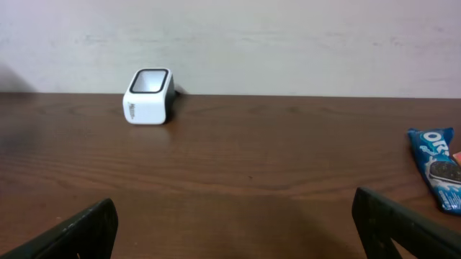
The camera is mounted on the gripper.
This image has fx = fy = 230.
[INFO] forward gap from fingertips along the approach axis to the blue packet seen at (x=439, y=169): 19.4 cm
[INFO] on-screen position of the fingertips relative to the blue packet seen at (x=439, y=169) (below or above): below
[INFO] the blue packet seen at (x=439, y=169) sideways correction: 28.6 cm to the right
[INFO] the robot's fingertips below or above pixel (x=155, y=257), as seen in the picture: above
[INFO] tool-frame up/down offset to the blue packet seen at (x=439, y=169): 11.0 cm down
